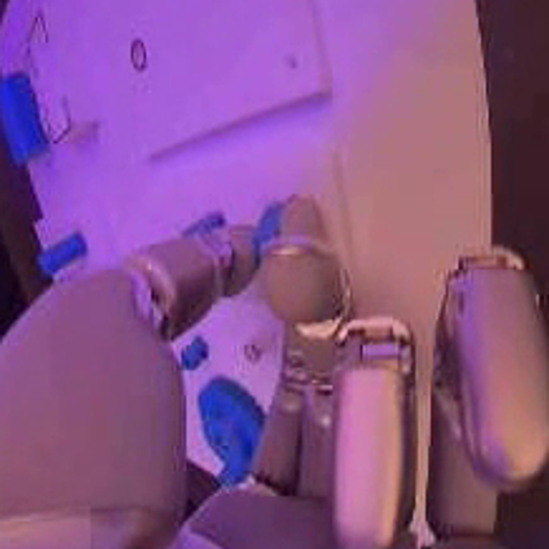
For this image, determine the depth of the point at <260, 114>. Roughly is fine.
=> 0.13 meters
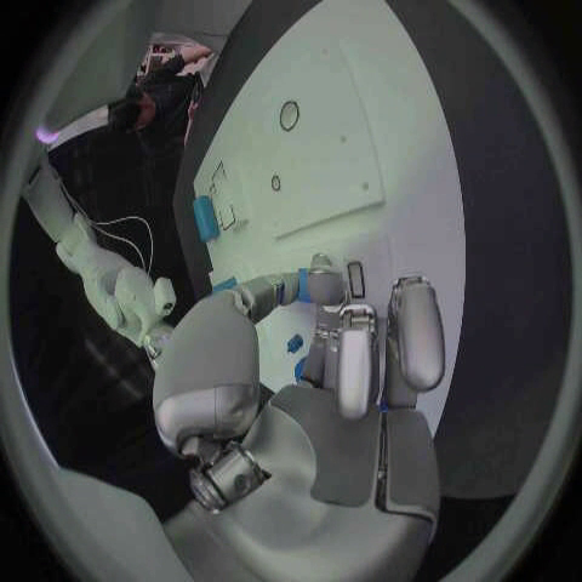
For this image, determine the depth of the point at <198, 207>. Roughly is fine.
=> 0.24 meters
